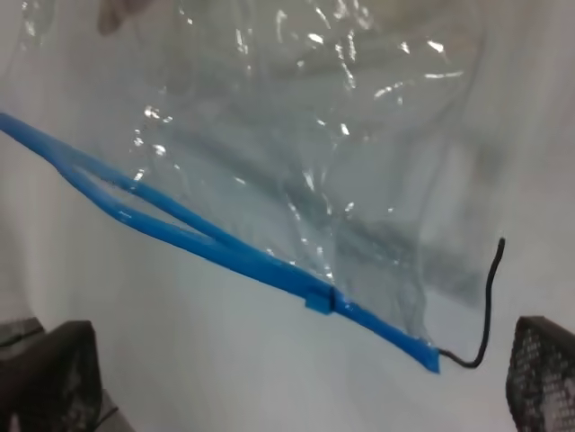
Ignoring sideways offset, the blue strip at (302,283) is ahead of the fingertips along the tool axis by 0.08m.
